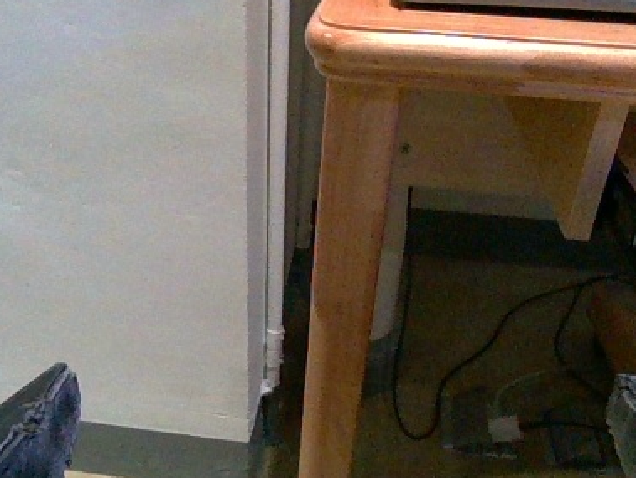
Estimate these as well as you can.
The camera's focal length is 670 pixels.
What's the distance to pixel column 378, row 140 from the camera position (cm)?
It's about 35.6 cm away.
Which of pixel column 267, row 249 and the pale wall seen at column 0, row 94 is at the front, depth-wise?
The pale wall seen at column 0, row 94, it seems.
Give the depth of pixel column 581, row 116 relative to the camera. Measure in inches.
I'd say 14.1 in.
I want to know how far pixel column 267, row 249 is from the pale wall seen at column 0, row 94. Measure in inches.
~14.0 in
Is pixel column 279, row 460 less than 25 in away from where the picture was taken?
No.
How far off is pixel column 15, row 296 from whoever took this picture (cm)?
About 81.8 cm from the camera.
